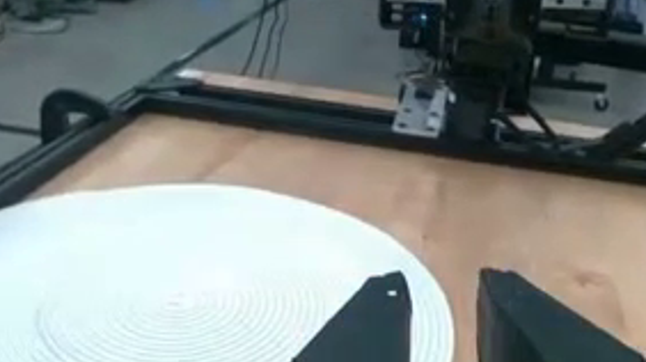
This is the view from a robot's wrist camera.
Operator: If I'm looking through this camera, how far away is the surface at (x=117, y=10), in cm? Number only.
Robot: 518.3
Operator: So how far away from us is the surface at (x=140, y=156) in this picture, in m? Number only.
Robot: 0.745
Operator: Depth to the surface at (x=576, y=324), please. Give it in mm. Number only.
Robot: 82
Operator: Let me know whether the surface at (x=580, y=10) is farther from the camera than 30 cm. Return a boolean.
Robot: true
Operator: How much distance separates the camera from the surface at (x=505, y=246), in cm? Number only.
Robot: 62.5
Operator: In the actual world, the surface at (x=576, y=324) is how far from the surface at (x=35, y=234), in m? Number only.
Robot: 0.564
